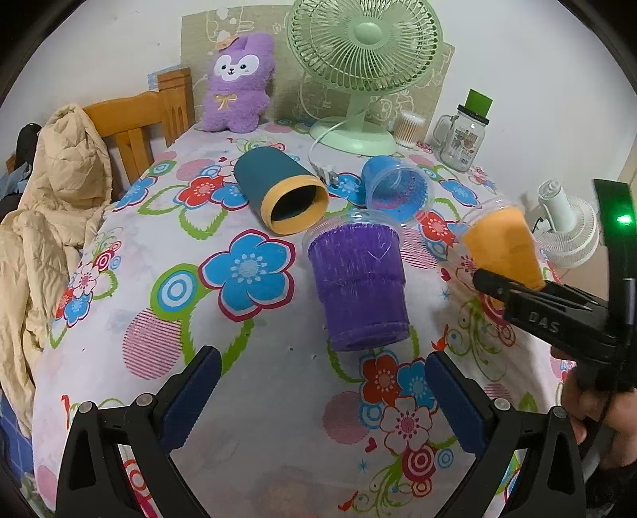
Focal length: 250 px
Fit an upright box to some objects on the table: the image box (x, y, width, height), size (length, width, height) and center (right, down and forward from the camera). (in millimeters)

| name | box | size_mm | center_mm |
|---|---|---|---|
| purple plastic cup | [303, 210, 107, 141] | [77, 63, 72] | [23, 22, 162] |

